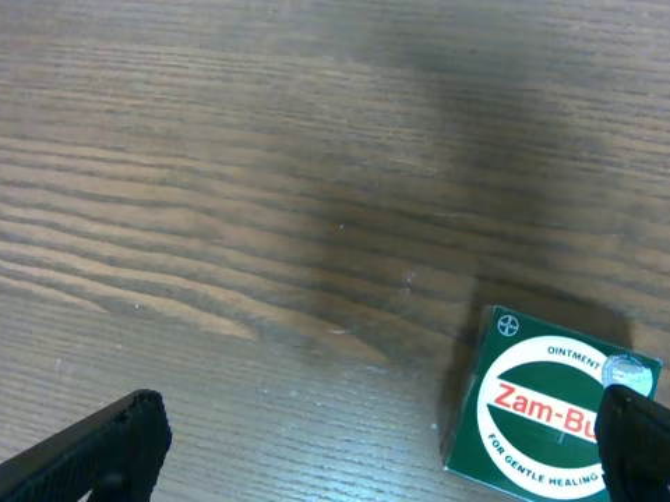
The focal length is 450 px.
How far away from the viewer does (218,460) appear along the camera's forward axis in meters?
0.20

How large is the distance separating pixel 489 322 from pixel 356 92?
0.426ft

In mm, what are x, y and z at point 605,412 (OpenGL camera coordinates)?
(51, -30, -81)

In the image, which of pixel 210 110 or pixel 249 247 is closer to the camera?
pixel 249 247

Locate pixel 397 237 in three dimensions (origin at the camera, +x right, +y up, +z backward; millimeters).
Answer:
(29, 6, -206)

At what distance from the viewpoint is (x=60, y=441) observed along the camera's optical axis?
7.2 cm

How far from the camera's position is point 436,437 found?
0.18 m

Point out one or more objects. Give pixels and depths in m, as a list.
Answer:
- small green Zam-Buk box [543, 405]: 0.157 m

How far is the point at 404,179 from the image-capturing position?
0.693 feet

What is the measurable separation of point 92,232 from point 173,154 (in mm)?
56

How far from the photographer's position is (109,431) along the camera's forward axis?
79mm

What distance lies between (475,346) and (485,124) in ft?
0.34

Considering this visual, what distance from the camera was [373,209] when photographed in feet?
0.69

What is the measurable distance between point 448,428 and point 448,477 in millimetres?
19

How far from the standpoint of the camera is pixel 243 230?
0.22 metres

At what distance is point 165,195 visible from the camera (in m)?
0.23

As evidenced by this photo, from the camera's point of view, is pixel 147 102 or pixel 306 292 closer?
pixel 306 292

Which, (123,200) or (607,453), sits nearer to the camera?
(607,453)
